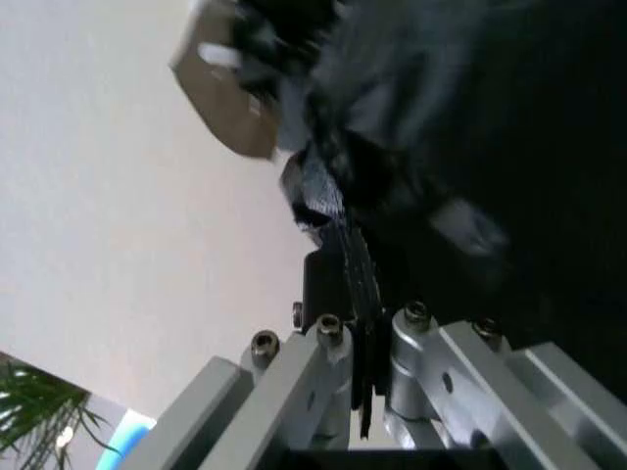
distance camera to pixel (x=259, y=80):
0.156 m
straight-line distance pixel (x=332, y=147) to pixel (x=321, y=127):
0.009 m
pixel (x=347, y=268) camera depth:
0.126 m
pixel (x=341, y=218) depth value:
0.145 m
dist pixel (x=352, y=227) to pixel (x=259, y=80):
0.072 m
